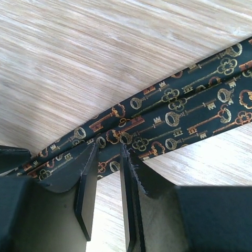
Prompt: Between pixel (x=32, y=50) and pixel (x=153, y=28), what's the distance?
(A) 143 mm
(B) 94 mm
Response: (B) 94 mm

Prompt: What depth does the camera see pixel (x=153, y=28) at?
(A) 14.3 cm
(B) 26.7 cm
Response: (A) 14.3 cm

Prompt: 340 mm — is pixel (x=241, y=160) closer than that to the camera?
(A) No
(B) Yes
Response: (B) Yes

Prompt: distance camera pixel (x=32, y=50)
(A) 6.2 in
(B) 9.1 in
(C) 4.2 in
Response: (A) 6.2 in

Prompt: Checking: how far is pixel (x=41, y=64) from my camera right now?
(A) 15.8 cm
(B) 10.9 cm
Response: (A) 15.8 cm

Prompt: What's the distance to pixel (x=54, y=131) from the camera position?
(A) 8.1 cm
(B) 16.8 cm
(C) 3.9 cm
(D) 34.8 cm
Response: (B) 16.8 cm

